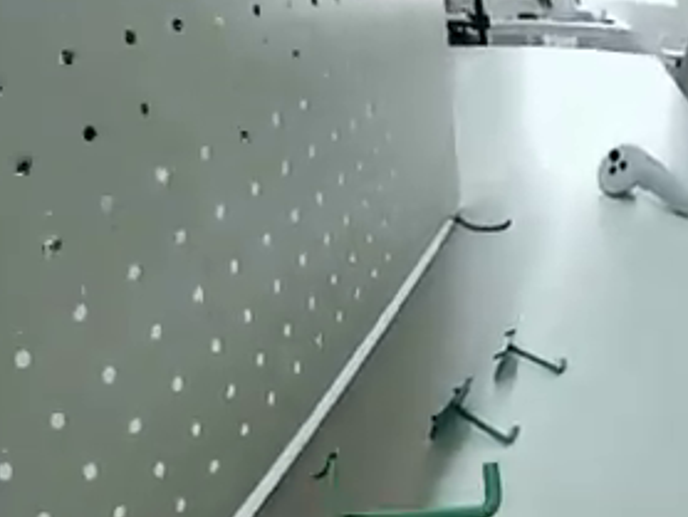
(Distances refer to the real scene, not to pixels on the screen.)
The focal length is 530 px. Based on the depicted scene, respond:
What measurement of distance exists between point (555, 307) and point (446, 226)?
15.8cm

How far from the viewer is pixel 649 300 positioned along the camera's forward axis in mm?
366

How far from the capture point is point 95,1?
141 mm

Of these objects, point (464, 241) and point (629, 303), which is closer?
point (629, 303)

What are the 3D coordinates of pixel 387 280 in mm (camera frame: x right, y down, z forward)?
(32, 16, 385)

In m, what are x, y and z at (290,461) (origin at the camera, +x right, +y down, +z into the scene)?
(-0.030, 0.115, 0.280)

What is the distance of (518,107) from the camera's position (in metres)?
0.929

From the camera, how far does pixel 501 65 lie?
139.7cm

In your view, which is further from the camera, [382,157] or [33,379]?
[382,157]

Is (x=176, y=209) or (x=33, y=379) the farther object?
(x=176, y=209)

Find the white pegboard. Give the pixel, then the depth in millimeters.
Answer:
[23,196], 131 millimeters

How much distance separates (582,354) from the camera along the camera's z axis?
0.328 m

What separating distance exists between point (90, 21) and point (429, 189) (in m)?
0.344

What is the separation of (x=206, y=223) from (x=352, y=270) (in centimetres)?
14.2

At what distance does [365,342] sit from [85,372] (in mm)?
228

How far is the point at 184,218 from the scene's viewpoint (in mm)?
194

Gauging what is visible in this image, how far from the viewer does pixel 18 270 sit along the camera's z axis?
0.433 ft

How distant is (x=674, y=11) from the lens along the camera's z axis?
4196 millimetres

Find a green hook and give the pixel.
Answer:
(426, 515)
